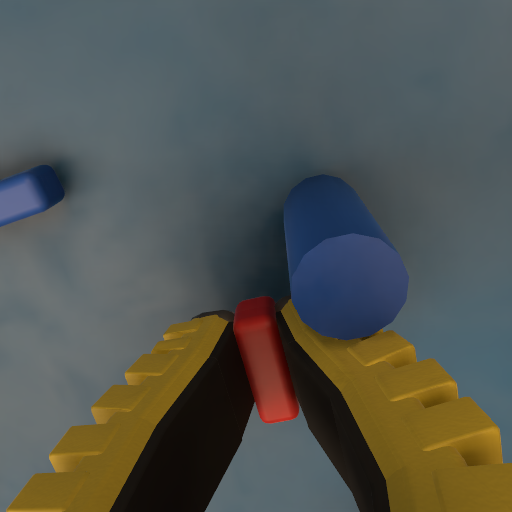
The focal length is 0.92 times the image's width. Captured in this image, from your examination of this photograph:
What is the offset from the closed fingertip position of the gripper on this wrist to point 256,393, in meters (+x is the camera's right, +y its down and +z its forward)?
(-0.003, 0.011, -0.005)

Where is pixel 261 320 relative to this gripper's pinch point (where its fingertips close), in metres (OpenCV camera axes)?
(-0.001, -0.011, -0.012)

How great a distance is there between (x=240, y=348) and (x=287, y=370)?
0.015 metres

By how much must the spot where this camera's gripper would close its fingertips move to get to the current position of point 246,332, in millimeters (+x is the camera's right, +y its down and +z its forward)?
(-5, -8, -12)

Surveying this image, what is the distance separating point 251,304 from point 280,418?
3.4 centimetres

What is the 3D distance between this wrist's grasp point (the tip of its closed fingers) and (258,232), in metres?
0.038

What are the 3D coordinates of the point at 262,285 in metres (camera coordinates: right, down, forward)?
(0.002, 0.010, 0.158)

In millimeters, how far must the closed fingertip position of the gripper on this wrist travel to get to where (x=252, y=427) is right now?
56

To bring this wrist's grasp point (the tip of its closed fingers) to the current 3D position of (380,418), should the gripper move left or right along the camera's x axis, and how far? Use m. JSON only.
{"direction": "right", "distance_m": 0.018}

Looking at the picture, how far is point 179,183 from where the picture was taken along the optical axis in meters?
0.146

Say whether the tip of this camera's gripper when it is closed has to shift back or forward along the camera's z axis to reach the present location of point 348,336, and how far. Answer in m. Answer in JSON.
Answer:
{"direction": "back", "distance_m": 0.037}

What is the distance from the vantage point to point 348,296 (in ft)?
0.320

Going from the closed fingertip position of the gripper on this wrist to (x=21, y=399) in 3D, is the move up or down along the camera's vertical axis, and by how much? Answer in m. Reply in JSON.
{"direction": "down", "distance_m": 0.026}

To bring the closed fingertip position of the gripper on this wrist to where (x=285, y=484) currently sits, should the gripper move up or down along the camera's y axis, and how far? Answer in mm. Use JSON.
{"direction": "down", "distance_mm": 63}

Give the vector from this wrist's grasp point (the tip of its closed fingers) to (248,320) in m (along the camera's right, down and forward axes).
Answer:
(-0.005, -0.011, -0.012)

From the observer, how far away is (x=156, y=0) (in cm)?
12.8

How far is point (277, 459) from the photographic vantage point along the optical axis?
18.5 cm

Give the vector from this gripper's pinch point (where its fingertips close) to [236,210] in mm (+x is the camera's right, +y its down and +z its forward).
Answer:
(-9, -42, 11)

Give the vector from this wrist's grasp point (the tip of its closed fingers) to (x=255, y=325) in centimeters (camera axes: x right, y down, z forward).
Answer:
(-0.3, -0.9, -1.3)
